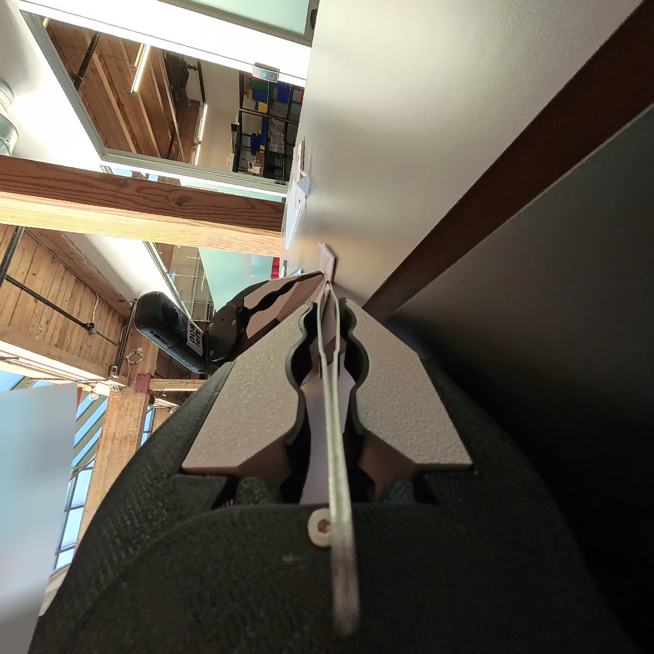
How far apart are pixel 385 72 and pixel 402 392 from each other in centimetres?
19.5

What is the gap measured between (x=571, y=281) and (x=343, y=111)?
280 millimetres

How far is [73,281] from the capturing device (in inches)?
150.62

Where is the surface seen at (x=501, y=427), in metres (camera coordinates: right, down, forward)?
(0.046, 0.026, 0.075)

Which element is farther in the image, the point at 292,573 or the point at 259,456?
the point at 259,456

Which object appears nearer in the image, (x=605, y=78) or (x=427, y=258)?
(x=605, y=78)

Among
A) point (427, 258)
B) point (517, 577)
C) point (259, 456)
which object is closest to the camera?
point (517, 577)

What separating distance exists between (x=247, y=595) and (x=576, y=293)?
0.268 ft

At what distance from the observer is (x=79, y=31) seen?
10.261 feet

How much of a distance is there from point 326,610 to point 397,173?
0.164m

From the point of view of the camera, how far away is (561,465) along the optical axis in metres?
0.060

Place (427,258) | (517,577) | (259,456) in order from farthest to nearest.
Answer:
1. (427,258)
2. (259,456)
3. (517,577)

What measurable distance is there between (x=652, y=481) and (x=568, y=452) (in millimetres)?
13

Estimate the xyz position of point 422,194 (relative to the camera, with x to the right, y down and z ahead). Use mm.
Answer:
(41, -56, 122)

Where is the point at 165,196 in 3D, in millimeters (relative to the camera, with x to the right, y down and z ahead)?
(-614, -496, 1098)

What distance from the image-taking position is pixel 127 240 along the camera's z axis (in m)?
3.342

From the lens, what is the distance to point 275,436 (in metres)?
0.070

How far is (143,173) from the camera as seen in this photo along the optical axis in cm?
243.4

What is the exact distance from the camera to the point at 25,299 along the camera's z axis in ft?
10.051

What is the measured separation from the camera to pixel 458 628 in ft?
0.129

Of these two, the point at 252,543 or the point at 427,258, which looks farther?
the point at 427,258

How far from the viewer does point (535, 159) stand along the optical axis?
7.5cm

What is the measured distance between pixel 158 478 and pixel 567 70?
5.09 inches
